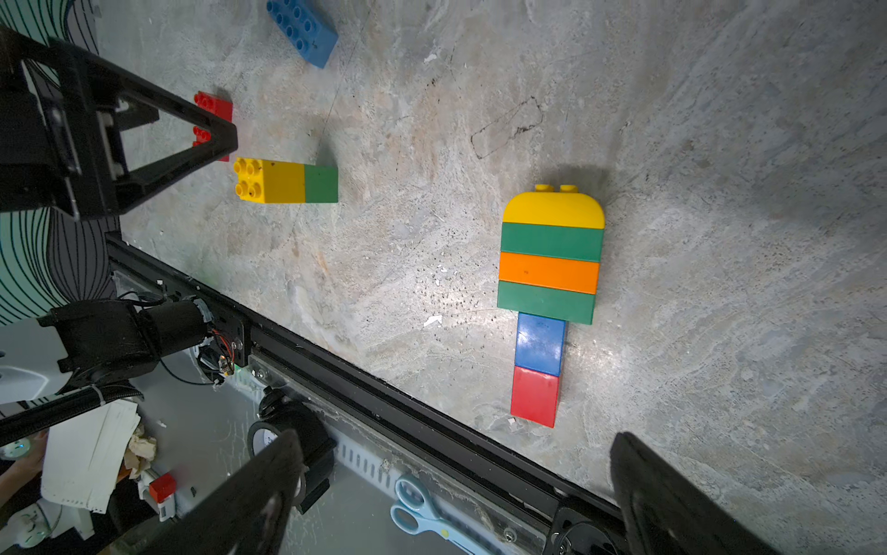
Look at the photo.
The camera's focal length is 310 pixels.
EE-frame vertical error the yellow brick @ (269, 180) (cm) = up by 4
fingertip-to-yellow brick @ (269, 180) lateral offset (cm) = left by 15
tool tip to the red lego brick @ (534, 390) along axis (cm) = 10
the green brick @ (552, 303) forward distance from tips along the approach axis (cm) = 12
TCP to the yellow brick @ (269, 180) along tool axis (cm) = 19
